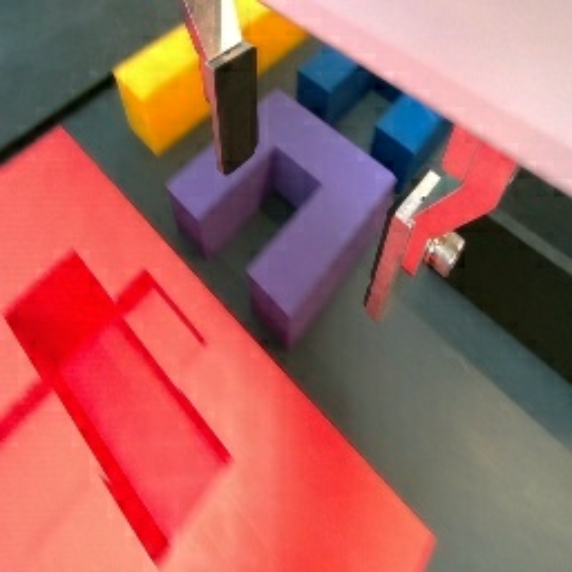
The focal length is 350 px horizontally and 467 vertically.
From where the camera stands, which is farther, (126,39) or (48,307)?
(126,39)

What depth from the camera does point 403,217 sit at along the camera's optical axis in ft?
0.320

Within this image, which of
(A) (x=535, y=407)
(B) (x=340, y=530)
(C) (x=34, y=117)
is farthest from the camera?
(C) (x=34, y=117)

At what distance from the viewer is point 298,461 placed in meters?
0.122

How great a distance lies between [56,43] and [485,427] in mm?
354

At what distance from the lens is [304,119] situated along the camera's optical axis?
0.234m

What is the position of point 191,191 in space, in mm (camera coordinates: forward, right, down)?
(207, -52, -43)

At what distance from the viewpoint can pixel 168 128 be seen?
25.9 centimetres

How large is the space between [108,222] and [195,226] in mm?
53

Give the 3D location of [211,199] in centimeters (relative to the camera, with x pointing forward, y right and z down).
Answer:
(20.4, -4.0, -3.9)

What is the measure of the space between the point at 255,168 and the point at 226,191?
0.079ft

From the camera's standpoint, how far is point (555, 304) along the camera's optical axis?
0.569ft

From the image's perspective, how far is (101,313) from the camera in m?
0.188

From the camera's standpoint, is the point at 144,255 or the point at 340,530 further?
the point at 144,255

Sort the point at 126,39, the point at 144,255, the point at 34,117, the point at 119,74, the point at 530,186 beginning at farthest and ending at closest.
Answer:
the point at 126,39
the point at 34,117
the point at 119,74
the point at 530,186
the point at 144,255

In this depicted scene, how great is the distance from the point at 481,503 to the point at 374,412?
57 mm

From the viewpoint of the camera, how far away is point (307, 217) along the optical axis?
19.9cm

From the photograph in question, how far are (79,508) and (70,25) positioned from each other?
11.06 inches

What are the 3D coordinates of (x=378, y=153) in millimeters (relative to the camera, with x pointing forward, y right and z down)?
(242, 69, -70)

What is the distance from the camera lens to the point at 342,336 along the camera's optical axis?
0.201m

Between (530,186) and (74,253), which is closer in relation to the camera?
(74,253)

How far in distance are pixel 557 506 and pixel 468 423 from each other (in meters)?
0.045

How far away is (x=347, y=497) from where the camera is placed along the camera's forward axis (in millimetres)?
117
